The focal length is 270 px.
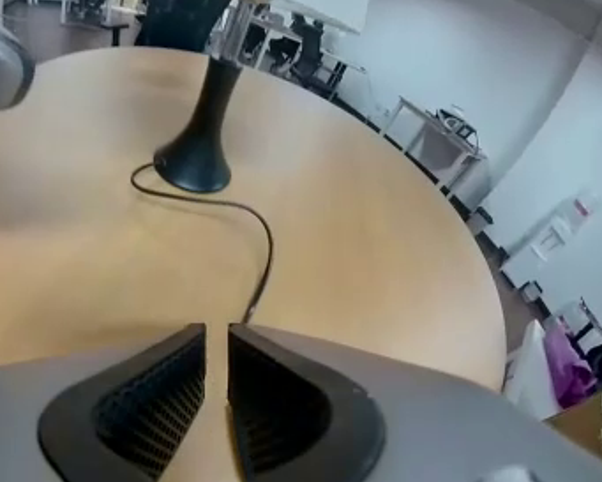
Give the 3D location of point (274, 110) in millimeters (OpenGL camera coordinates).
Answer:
(-49, 299, -570)

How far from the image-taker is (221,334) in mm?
197

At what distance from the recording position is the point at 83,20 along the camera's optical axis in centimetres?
232.4

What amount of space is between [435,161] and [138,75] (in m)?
4.012

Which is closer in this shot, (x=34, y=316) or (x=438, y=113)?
(x=34, y=316)

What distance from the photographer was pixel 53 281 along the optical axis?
5.49 inches

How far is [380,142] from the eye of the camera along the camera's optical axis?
830 millimetres

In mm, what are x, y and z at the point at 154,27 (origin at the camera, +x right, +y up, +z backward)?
(-793, 1269, -1091)

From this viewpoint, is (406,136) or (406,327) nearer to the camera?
(406,327)

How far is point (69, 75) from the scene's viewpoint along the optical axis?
0.924ft

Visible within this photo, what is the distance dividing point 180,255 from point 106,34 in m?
4.365

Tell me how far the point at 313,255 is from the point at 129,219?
200 mm

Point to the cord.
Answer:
(270,244)

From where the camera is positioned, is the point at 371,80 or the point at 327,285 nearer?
the point at 327,285

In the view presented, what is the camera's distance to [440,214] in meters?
0.651

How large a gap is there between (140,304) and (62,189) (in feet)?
0.460

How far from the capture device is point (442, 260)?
489 mm

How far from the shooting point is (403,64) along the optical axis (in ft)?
11.310
